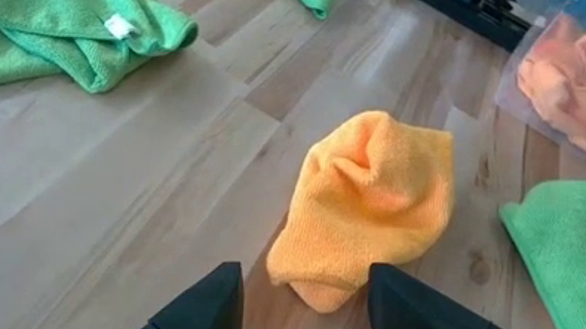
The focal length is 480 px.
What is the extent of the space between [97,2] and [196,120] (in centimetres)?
12.8

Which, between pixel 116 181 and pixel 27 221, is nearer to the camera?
pixel 27 221

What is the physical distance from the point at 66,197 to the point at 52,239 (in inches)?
1.22

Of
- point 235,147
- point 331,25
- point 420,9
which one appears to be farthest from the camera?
point 420,9

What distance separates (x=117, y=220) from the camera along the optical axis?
29.5 centimetres

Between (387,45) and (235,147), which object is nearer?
(235,147)

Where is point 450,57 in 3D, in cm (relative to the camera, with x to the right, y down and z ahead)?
(19.0, -12.9, 60.6)

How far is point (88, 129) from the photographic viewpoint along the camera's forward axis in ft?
1.094

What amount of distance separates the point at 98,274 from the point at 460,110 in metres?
0.412

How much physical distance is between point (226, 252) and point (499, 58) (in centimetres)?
50.7

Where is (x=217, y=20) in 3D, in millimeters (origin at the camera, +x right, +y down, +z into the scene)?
(-75, -141, 480)

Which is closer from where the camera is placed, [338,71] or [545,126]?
[338,71]

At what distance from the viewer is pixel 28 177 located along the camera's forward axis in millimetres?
292

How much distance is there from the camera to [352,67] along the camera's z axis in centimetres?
51.1

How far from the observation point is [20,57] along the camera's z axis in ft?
1.121

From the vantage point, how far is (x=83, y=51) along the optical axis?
0.357m

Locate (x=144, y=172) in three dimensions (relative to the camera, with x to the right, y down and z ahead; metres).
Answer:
(-0.102, 0.006, 0.327)

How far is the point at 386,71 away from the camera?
0.529 m

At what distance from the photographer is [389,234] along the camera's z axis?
1.054ft

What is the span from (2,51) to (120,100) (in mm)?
88

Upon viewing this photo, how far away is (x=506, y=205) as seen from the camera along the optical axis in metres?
0.427

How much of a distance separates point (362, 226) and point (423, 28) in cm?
39.5

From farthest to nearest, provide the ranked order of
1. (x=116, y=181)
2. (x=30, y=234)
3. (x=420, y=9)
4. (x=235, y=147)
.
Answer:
(x=420, y=9)
(x=235, y=147)
(x=116, y=181)
(x=30, y=234)
